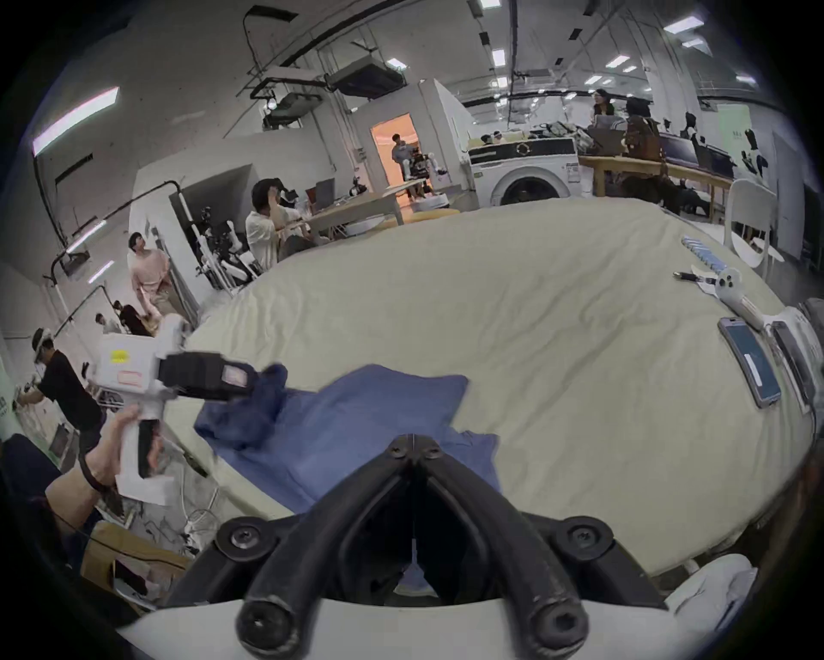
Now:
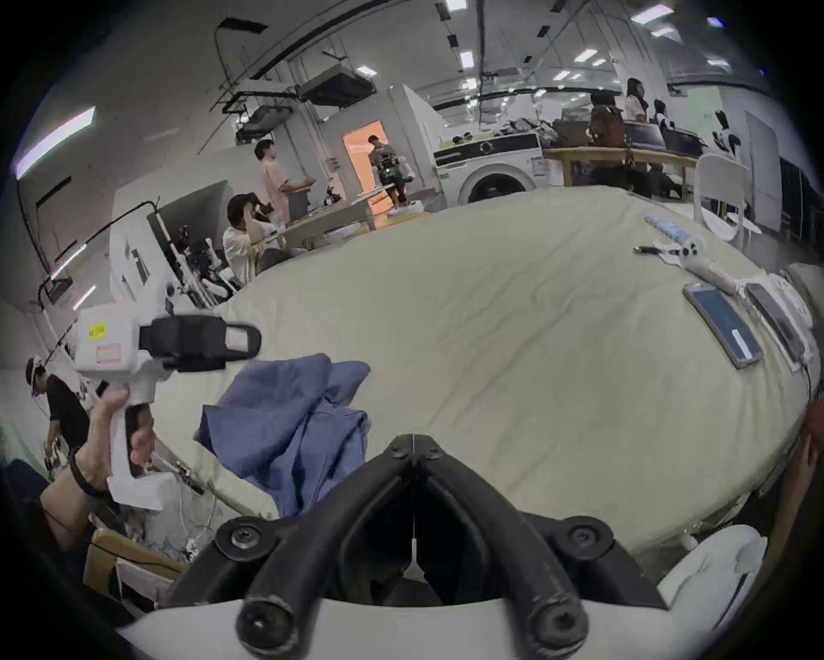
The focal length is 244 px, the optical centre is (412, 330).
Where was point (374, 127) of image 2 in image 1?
[403, 120]
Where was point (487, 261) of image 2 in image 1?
[529, 271]
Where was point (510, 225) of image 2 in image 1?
[549, 233]
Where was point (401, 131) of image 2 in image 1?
[430, 126]
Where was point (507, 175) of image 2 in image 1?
[541, 178]
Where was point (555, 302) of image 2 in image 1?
[601, 324]
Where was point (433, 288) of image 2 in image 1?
[473, 295]
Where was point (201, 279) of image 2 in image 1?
[220, 260]
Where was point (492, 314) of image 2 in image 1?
[538, 330]
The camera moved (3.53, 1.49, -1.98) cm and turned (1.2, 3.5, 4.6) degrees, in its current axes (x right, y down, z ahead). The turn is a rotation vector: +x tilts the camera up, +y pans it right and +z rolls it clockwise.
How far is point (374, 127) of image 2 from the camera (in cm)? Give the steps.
In image 1: (403, 120)
Lens distortion: too large to triangulate
Depth ≈ 459.6 cm
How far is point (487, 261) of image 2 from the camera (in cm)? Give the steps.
In image 1: (529, 271)
Lens distortion: too large to triangulate
Depth ≈ 43.3 cm
